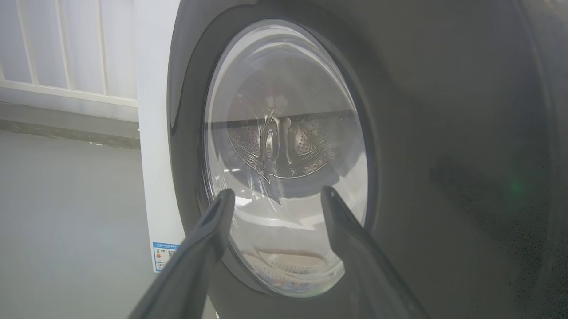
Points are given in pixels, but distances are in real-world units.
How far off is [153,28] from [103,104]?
1.097 m

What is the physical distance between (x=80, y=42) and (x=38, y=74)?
0.945 feet

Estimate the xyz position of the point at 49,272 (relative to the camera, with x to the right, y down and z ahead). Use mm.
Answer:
(-584, 299, 512)

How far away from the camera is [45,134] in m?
1.034

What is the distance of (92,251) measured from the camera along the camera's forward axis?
0.590m

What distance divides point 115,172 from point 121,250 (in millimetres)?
453

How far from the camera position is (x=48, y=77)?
1.000m

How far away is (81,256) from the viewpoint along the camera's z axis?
0.571 metres

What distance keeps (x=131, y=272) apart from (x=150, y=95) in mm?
485

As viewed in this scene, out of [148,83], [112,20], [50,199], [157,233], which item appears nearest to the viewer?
[148,83]

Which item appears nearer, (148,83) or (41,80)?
(148,83)

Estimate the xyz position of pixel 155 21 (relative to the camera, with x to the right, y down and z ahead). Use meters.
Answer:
(-0.193, -0.202, 0.326)

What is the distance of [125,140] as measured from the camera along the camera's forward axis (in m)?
1.093

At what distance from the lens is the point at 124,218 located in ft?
2.367

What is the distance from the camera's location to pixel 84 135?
1062mm

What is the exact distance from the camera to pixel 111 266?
567mm

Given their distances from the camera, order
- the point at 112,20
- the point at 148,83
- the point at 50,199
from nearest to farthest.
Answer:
the point at 148,83, the point at 50,199, the point at 112,20

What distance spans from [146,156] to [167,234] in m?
0.200

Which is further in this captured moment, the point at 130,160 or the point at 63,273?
the point at 130,160

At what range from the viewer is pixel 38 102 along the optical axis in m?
1.085

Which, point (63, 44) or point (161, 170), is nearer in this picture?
point (161, 170)

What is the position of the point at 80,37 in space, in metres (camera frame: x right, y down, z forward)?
(-0.910, -0.526, 0.944)

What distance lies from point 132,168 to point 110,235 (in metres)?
0.402
